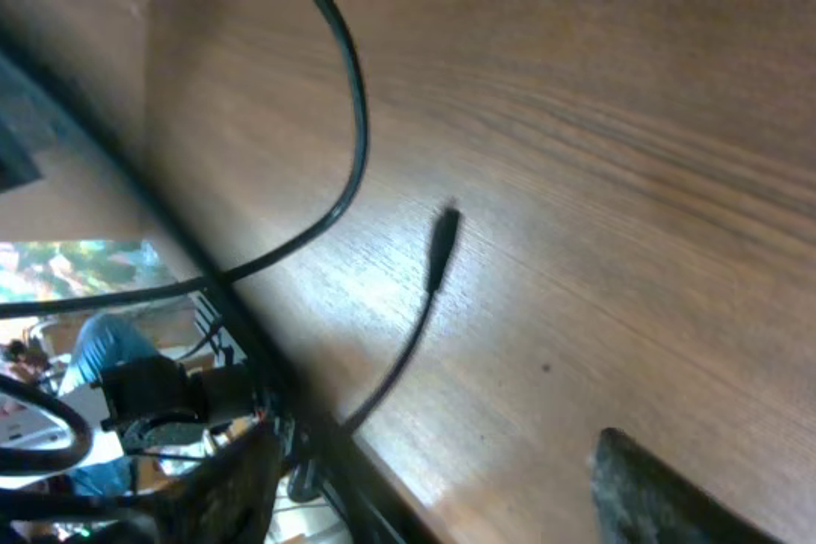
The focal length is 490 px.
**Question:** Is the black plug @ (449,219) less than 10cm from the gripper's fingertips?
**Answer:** No

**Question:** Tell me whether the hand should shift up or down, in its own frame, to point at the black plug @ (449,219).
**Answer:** Down

